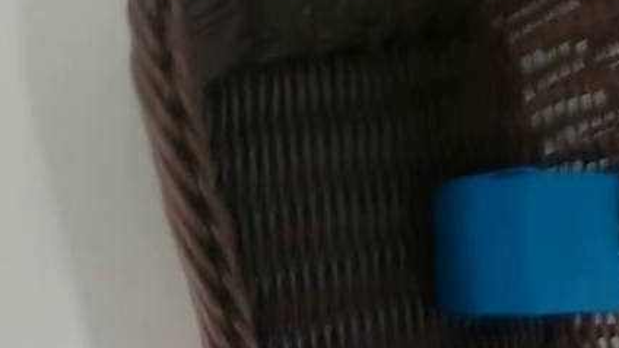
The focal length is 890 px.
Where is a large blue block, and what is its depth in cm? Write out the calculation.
Position in the image: (527, 237)
Opposite edges: (526, 168), (532, 314)
Span in pixels = sqrt((532 - 526)**2 + (314 - 168)**2) = 146 px
Real span ~ 5.0 cm
Depth = focal length * real span / span in pixels = 890 * 5.0 / 146 = 30.5 cm
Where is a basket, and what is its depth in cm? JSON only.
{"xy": [343, 54], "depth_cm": 34.7}
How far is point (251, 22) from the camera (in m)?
0.309
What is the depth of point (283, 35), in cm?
32.4
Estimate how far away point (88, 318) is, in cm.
30.1
